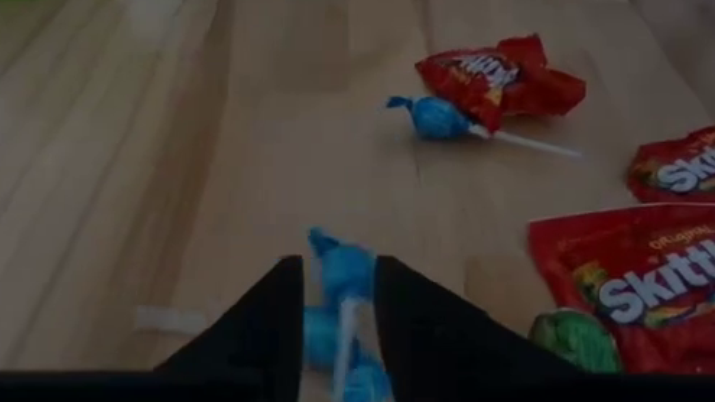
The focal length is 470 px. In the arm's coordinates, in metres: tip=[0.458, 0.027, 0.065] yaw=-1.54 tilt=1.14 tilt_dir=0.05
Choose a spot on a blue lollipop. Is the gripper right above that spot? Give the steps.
Blue lollipop: at (345, 261)
Where the gripper would land: (343, 363)
Offset right in the picture ≈ 0.002 m
Offset up in the picture ≈ 0.029 m
Picture right, in the arm's axes = (cos(yaw), sin(yaw)) = (cos(-1.54), sin(-1.54)) = (0.031, -1.000)
Picture up, in the arm's axes = (-sin(yaw), cos(yaw)) = (1.000, 0.031)
Move = offset right × picture right + offset up × picture up = 0.002 × (0.031, -1.000) + 0.029 × (1.000, 0.031) = (0.029, -0.001) m
New position = tip + move = (0.458, 0.027) + (0.029, -0.001) = (0.487, 0.026) m
Distance to move = √(0.029² + (-0.001)²) = 0.029 m
Lined up (within 0.02 m)? 0.029 ≥ 0.02, so no
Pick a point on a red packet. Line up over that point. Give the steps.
Red packet: at (501, 77)
Where the gripper would land: (343, 363)
Offset right in the picture ≈ 0.085 m
Offset up in the picture ≈ 0.138 m
Picture right, in the arm's axes = (cos(yaw), sin(yaw)) = (cos(-1.54), sin(-1.54)) = (0.031, -1.000)
Picture up, in the arm's axes = (-sin(yaw), cos(yaw)) = (1.000, 0.031)
Move = offset right × picture right + offset up × picture up = 0.085 × (0.031, -1.000) + 0.138 × (1.000, 0.031) = (0.141, -0.081) m
New position = tip + move = (0.458, 0.027) + (0.141, -0.081) = (0.599, -0.054) m
Distance to move = √(0.141² + (-0.081)²) = 0.163 m
Lined up to begin with (within 0.02 m)? 0.163 ≥ 0.02, so no
